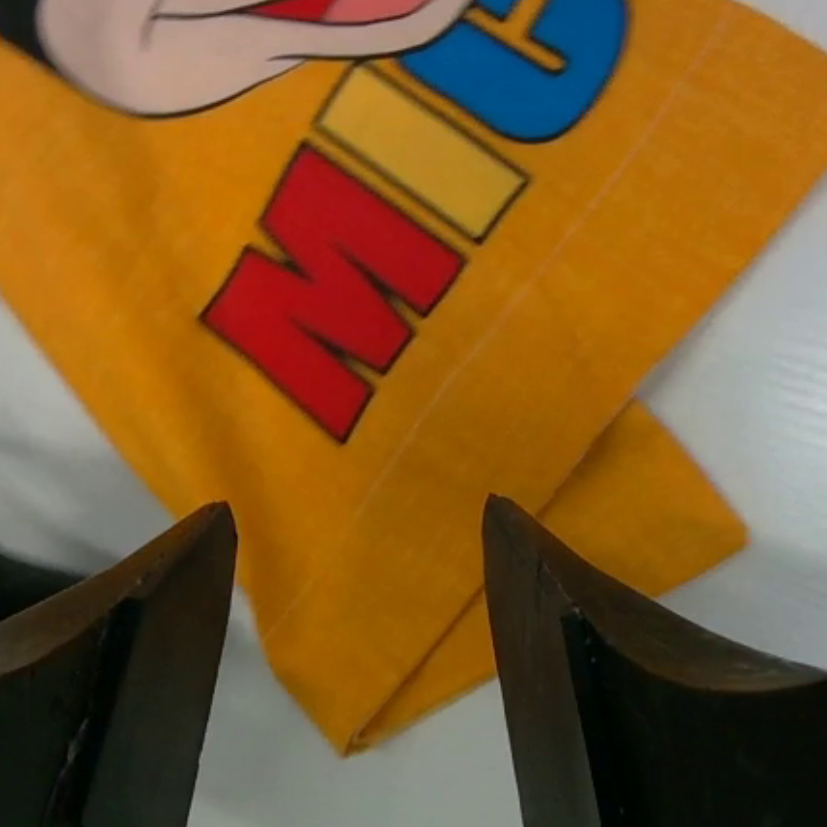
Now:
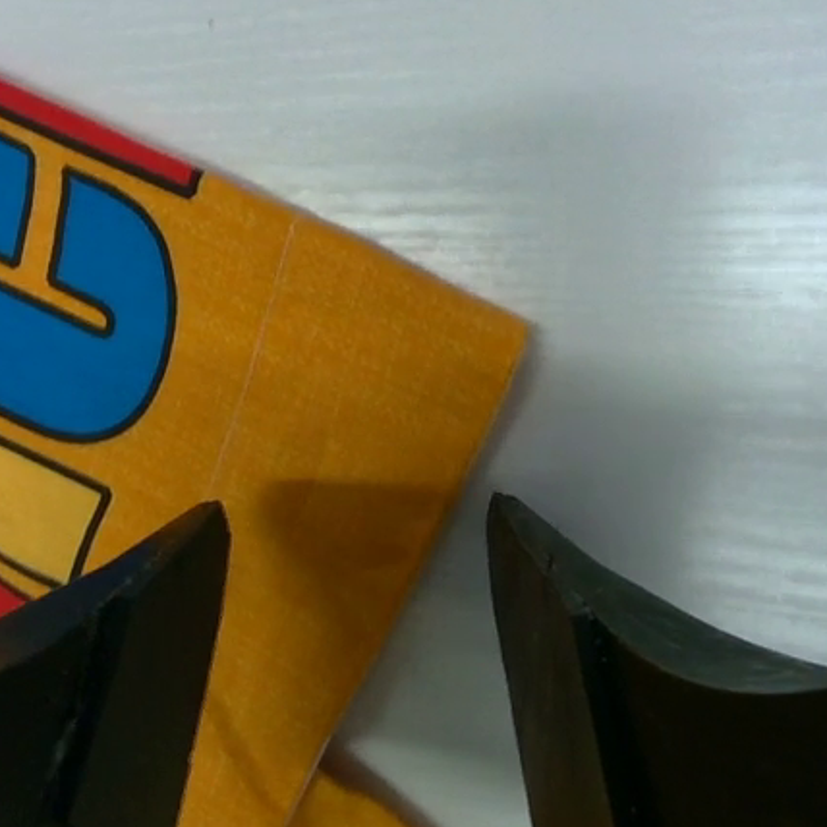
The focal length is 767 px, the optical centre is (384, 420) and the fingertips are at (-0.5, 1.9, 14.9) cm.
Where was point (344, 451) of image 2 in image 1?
[720, 165]
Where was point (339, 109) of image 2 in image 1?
out of view
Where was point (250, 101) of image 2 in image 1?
out of view
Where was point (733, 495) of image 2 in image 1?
out of view
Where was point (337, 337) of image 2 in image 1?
[741, 82]
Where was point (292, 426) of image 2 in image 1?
[686, 144]
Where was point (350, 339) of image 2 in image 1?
[751, 84]
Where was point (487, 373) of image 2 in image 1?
out of view
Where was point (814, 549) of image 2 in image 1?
out of view
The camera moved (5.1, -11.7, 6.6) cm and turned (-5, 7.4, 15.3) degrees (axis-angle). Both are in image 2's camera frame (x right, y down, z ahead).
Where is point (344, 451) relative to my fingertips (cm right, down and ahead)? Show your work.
In image 1: (720, 165)
Lens distortion: small
Corrected for the turn = (720, 165) rotated by (5, -7.4, -15.3) degrees = (533, 34)
Shift in y = 34 - 451 = -417 px
Pixels from centre = 34 - 420 = -386 px
Depth = (focal length * move down - pixels from centre * move ahead) / shift = (767 * (-11.7) - (-386) * 6.6) / (-417) = (-8973.9 - (-2547.6)) / (-417) = -6426.3 / (-417) = 15.4 cm
Right of the camera = (x - centre x) * depth / focal length = (344 - 384) * 15.4 / 767 = -0.8 cm
Down from the camera = (y - centre y) * depth / focal length = (451 - 420) * 15.4 / 767 = 0.6 cm
From the fingertips = (right, down, depth) - fingertips = (-0.8, 0.6, 15.4) - (-0.5, 1.9, 14.9) = (-0.3, -1.3, 0.5) cm
Would the fingertips close on that exact spot? maybe
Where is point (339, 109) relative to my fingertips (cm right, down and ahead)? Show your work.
In image 1: out of view, so can't triangulate
Depth by eye: about 13.8 cm
Right of the camera = (x - centre x) * depth / focal length = (339 - 384) * 13.8 / 767 = -0.8 cm
Down from the camera = (y - centre y) * depth / focal length = (109 - 420) * 13.8 / 767 = -5.6 cm
From the fingertips = (right, down, depth) - fingertips = (-0.8, -5.6, 13.8) - (-0.5, 1.9, 14.9) = (-0.3, -7.5, -1.1) cm
Would the fingertips close on that exact spot? no
